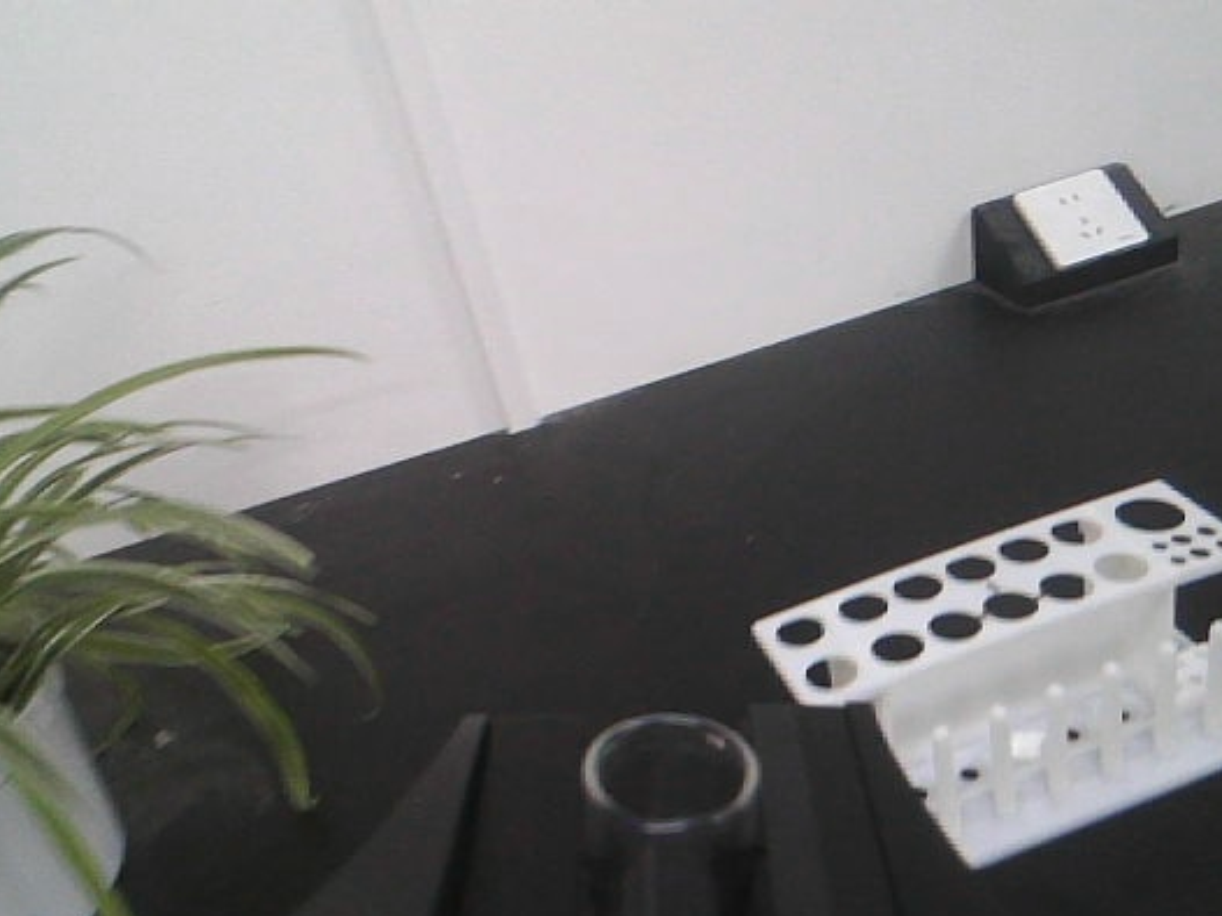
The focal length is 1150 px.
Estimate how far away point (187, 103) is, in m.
0.79
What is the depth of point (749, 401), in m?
0.93
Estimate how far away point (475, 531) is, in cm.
84.0
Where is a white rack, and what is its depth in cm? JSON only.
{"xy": [1037, 687], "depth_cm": 53.1}
